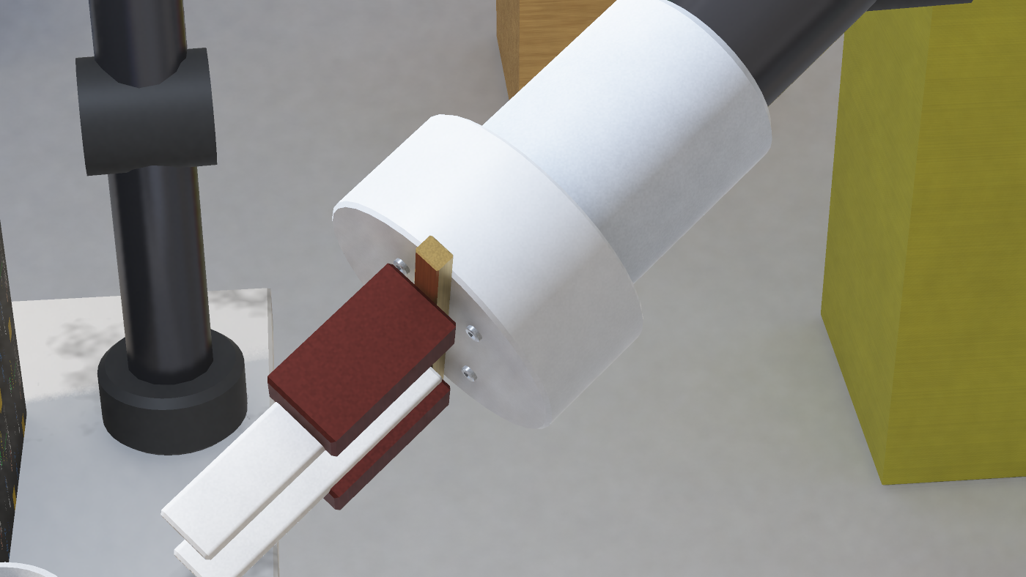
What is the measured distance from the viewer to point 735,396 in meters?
2.627

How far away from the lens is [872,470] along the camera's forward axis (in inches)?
99.17

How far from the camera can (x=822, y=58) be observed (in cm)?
326.9

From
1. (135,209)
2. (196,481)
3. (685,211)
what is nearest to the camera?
(196,481)

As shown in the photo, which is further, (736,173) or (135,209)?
(135,209)

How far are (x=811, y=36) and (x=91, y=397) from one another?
0.656 meters

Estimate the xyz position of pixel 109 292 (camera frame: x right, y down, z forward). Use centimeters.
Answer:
(-46.3, 0.5, 279.6)

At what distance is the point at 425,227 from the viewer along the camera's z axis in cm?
62.3

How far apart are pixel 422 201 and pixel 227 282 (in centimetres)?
220.7

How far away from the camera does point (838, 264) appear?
2643 millimetres

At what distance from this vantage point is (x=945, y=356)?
2.409 metres

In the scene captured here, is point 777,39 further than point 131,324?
No

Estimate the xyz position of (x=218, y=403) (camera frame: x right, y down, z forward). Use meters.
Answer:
(-0.145, 0.057, 1.200)

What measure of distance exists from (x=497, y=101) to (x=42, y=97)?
595 millimetres

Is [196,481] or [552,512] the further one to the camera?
[552,512]

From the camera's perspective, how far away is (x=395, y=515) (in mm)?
2458

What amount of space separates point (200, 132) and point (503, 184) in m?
0.512

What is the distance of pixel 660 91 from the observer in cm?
65.1

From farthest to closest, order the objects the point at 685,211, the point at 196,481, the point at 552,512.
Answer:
the point at 552,512 > the point at 685,211 > the point at 196,481

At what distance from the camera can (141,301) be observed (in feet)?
3.851

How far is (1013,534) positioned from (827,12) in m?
1.829

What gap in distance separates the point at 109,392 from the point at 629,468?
53.83 inches

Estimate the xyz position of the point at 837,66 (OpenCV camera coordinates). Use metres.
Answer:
(0.433, -0.297, 3.250)
